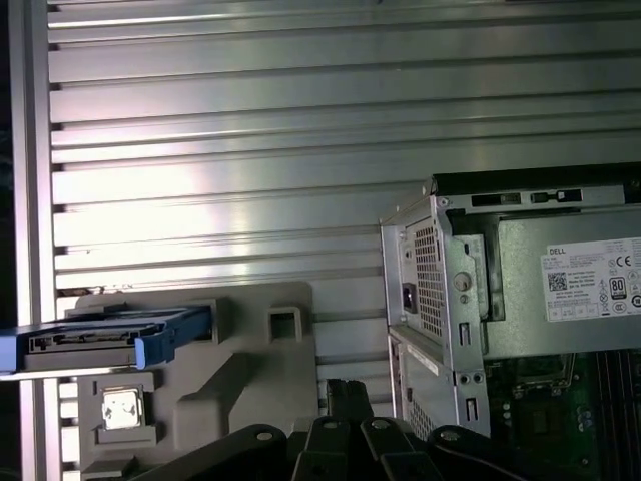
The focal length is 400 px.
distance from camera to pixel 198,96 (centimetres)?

38 cm, roughly.

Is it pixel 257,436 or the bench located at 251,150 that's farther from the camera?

The bench located at 251,150, I'd say.

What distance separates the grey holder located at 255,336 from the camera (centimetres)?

About 36 cm.

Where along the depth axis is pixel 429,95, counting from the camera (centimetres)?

The camera is 38 cm from pixel 429,95.

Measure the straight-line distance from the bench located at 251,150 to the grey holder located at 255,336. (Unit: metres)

The distance is about 0.17 m.

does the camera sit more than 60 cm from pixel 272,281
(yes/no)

no

